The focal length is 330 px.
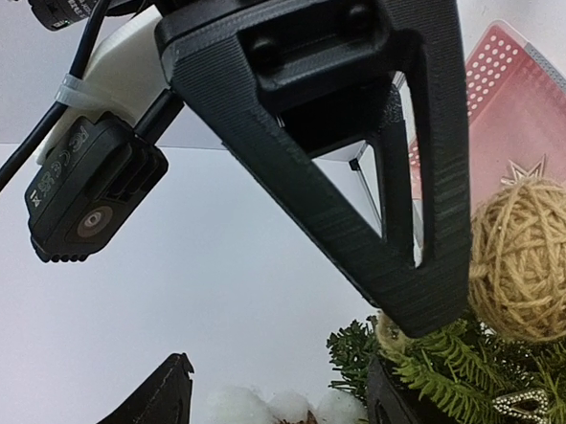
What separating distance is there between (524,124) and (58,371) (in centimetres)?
74.2

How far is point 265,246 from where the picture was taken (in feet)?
2.00

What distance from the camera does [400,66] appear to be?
0.209 ft

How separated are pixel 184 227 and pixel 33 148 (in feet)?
1.70

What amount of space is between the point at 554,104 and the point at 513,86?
74 millimetres

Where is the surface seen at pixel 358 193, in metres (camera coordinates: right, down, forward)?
(0.181, -0.043, 0.764)

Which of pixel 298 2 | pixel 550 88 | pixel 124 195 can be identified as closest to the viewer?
pixel 298 2

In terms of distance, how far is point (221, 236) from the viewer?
598 mm

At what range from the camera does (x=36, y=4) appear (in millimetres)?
88

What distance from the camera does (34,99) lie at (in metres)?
0.51

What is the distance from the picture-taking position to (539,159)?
31.5 cm

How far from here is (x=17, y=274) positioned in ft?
1.41

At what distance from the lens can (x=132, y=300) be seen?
0.48 meters

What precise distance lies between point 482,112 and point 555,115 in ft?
0.42

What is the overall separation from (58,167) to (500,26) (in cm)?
42.6

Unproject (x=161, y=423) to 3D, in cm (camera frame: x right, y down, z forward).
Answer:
(-3.2, 5.5, 6.9)

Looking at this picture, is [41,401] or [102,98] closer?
[102,98]

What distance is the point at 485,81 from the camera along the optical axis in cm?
36.1

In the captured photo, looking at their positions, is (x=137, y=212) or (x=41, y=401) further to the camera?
(x=137, y=212)

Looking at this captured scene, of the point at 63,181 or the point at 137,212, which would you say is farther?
the point at 137,212

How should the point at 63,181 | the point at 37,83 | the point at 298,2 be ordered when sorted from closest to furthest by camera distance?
the point at 298,2
the point at 63,181
the point at 37,83

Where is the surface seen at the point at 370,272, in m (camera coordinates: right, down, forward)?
(0.016, 0.011, 0.058)

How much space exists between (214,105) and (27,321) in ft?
1.84
